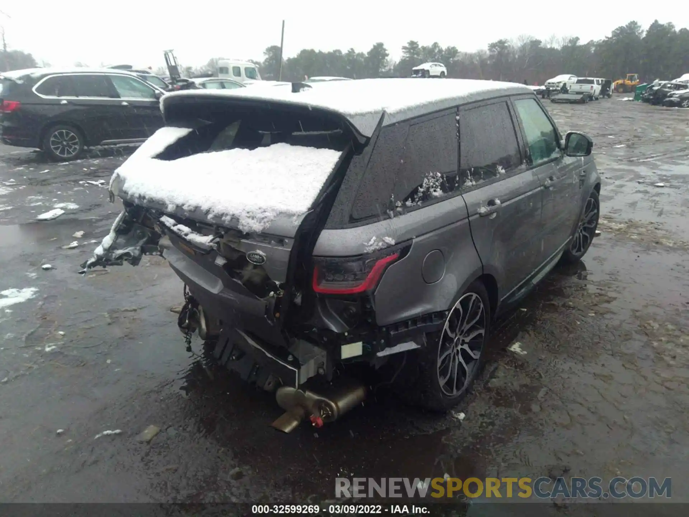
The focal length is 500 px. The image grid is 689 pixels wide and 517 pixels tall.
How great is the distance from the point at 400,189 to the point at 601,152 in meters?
12.8

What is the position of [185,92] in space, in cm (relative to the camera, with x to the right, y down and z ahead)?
(-99, -103, 310)

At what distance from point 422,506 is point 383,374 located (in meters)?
0.70

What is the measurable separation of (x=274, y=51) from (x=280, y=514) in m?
56.2

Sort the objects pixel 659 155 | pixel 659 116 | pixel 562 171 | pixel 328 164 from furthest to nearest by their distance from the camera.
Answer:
pixel 659 116 > pixel 659 155 > pixel 562 171 > pixel 328 164

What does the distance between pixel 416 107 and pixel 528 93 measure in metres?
1.77

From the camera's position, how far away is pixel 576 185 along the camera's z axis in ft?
15.0

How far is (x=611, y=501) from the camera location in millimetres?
2512

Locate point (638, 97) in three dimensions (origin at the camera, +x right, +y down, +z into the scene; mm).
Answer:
(21387, -11705, 36281)

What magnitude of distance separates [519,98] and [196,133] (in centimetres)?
241

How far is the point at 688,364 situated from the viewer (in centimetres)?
359

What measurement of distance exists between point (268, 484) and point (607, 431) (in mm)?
1988

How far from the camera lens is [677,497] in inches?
99.3

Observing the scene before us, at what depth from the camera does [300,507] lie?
247cm

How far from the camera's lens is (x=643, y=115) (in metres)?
25.3

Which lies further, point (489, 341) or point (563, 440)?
point (489, 341)

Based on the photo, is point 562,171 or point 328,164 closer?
point 328,164

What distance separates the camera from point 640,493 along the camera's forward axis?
2557mm

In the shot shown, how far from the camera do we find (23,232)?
20.7 feet

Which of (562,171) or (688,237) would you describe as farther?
(688,237)

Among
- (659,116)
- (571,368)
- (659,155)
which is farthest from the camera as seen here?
(659,116)

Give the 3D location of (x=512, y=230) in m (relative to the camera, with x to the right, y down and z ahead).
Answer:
(1.14, -0.19, 3.40)

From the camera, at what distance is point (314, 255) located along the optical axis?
90.0 inches
